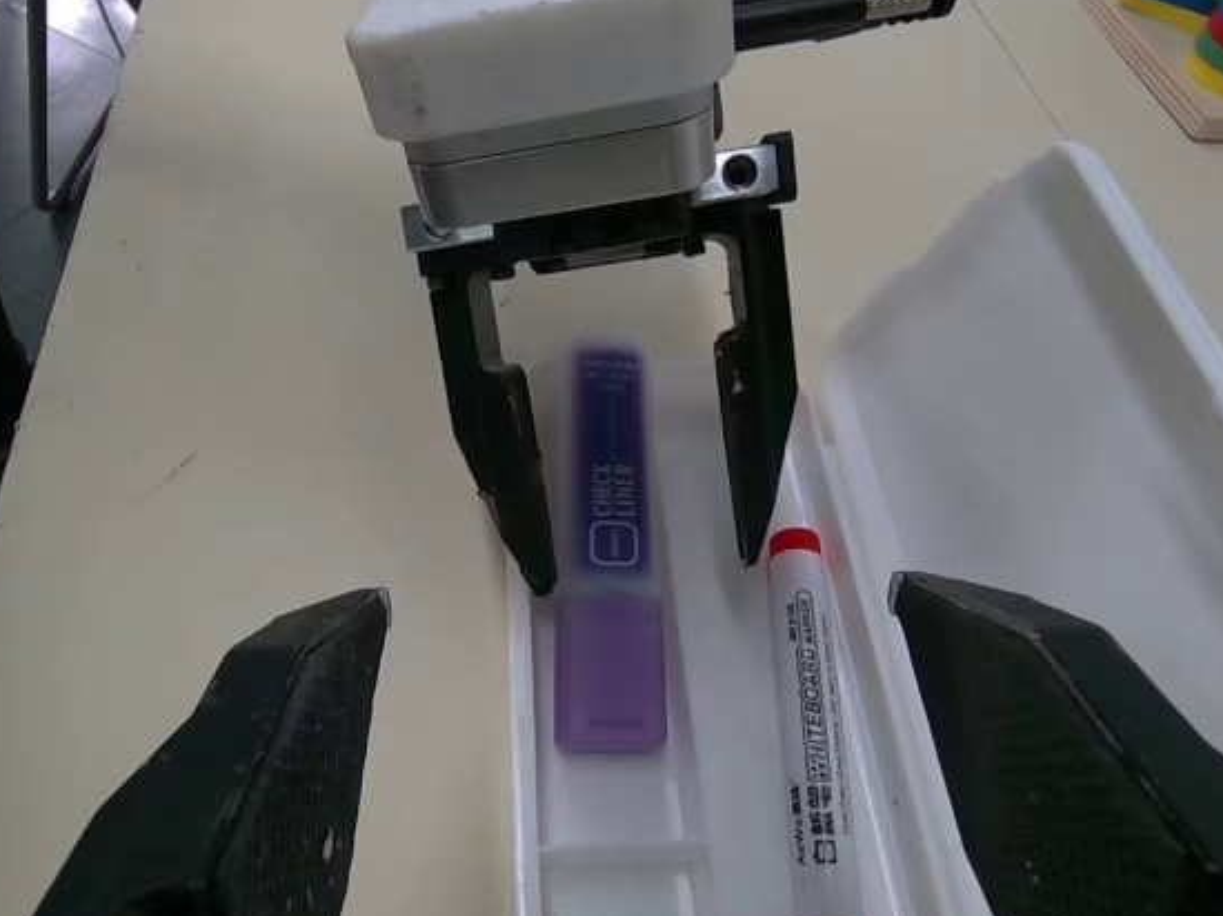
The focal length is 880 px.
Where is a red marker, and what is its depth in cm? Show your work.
Pixel: (806, 663)
Endpoints: (787, 774), (845, 768)
Apparent size = √((845 − 787)² + (774 − 768)²) = 58 px
Actual size ≈ 1.3 cm
Depth = focal length × actual size ÷ apparent size = 880 × 1.3 ÷ 58 = 19.7 cm
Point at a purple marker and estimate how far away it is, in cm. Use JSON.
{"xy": [608, 699], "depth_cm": 20.6}
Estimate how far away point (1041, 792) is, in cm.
7.3
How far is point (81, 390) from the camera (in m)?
0.25
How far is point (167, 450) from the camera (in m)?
0.24
